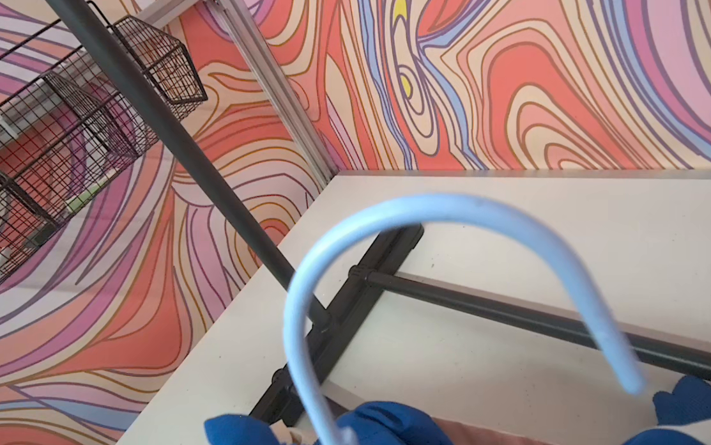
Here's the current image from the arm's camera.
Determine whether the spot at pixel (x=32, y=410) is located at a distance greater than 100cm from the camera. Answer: no
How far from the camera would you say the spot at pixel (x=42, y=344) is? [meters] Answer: 0.603m
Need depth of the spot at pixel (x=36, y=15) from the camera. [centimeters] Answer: 58.8cm
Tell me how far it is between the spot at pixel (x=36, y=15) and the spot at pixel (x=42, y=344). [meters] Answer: 0.412m
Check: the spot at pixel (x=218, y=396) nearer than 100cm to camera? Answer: yes
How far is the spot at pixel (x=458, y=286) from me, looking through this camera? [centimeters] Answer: 50.8cm
